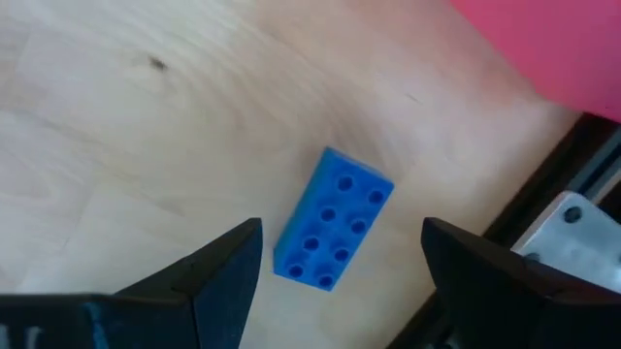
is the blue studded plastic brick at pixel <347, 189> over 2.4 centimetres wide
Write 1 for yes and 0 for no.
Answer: 1
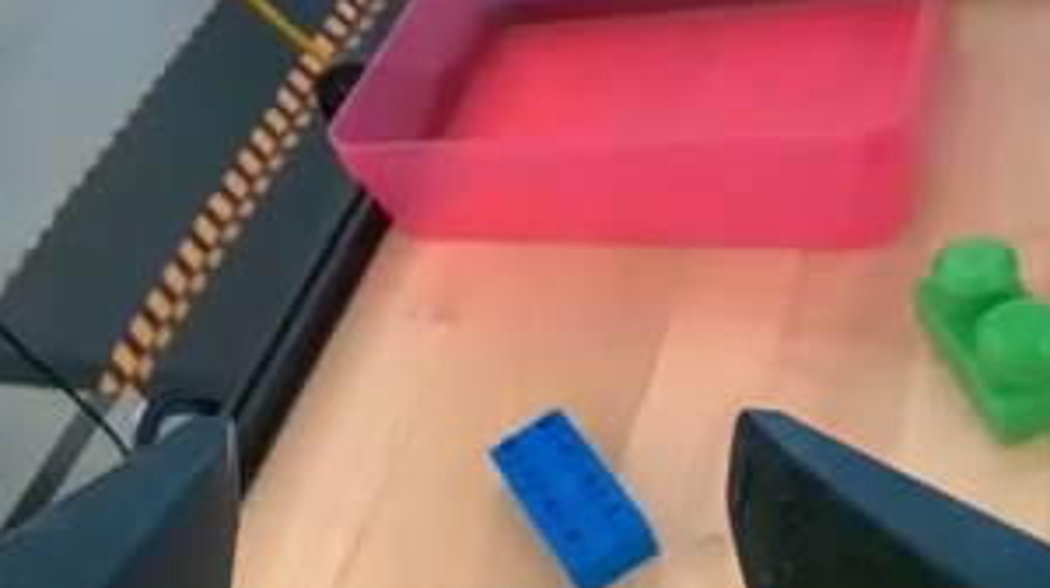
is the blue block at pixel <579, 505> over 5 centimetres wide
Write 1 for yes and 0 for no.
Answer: 0
